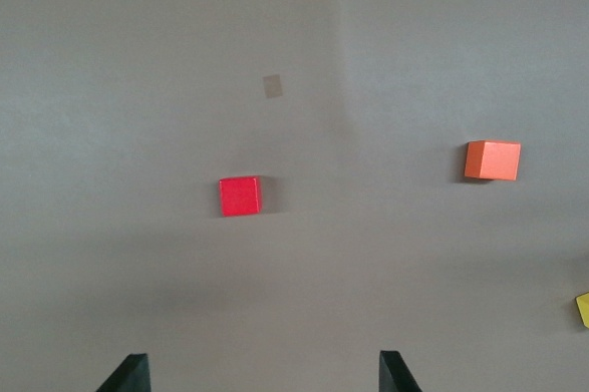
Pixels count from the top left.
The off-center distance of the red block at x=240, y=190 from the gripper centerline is 5.7cm to the left.
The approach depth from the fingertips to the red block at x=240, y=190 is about 35.1cm.
